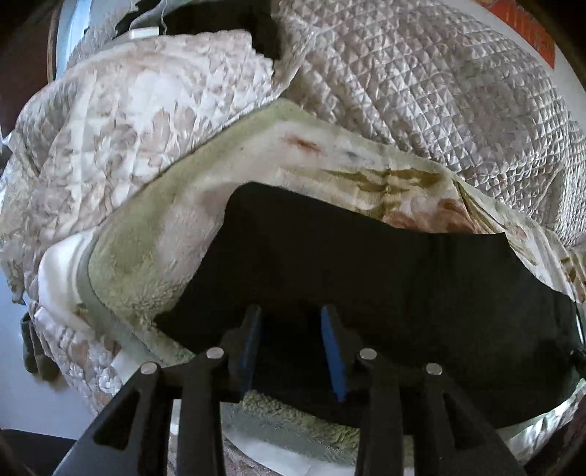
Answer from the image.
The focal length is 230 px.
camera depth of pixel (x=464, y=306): 139 mm.
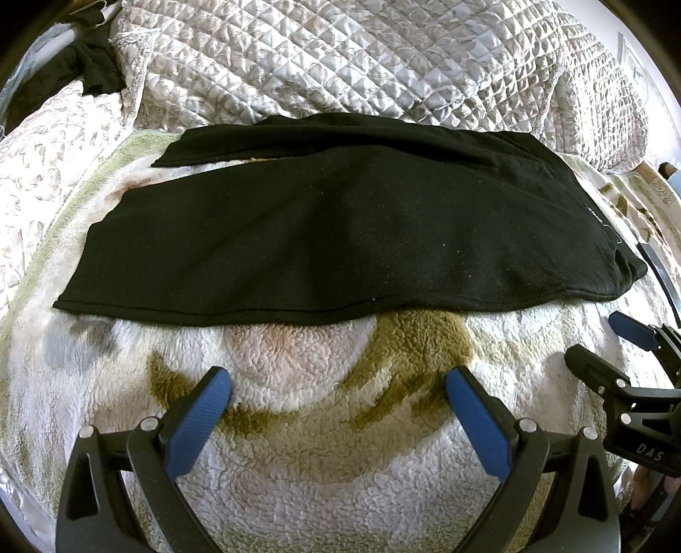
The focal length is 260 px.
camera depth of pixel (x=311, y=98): 317 mm.
